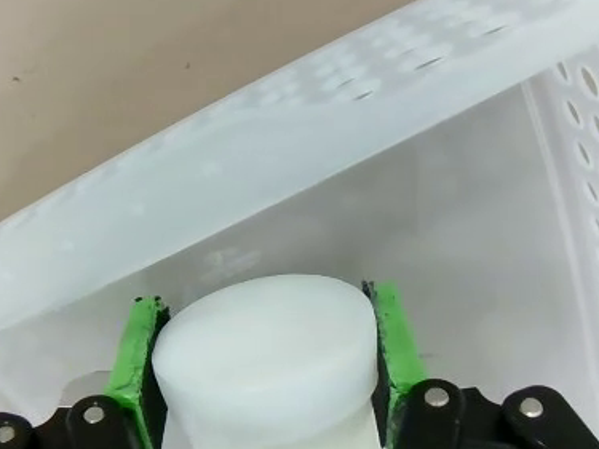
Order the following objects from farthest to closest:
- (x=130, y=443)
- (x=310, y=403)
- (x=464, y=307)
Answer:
(x=464, y=307)
(x=310, y=403)
(x=130, y=443)

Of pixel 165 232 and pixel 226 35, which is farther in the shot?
pixel 226 35

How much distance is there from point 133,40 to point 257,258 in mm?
65

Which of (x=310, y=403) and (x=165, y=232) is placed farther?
(x=310, y=403)

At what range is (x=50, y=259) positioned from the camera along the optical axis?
0.067 m

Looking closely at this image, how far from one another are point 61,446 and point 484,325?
0.426ft

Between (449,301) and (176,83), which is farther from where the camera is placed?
(449,301)

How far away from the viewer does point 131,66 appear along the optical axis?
12.6cm

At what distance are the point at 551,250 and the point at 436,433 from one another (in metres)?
0.092

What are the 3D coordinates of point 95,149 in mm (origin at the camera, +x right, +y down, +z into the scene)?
(-50, -18, 135)

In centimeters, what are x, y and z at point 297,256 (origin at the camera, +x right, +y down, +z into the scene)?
(0.0, 0.9, 15.5)

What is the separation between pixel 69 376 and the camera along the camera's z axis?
16.9 cm

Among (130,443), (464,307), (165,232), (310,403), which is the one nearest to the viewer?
(165,232)

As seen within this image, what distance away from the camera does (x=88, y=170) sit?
0.451ft

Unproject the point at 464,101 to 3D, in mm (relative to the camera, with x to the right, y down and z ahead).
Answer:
(18, -13, 61)

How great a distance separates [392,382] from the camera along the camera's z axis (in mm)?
111

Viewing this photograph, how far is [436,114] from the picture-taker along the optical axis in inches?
2.41

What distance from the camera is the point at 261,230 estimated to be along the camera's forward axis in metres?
0.150

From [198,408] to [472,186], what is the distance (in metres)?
0.089

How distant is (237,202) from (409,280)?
108 millimetres

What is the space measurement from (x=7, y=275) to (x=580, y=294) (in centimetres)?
16.8

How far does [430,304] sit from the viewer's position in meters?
0.168

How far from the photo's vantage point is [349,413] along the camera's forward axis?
12.3 centimetres
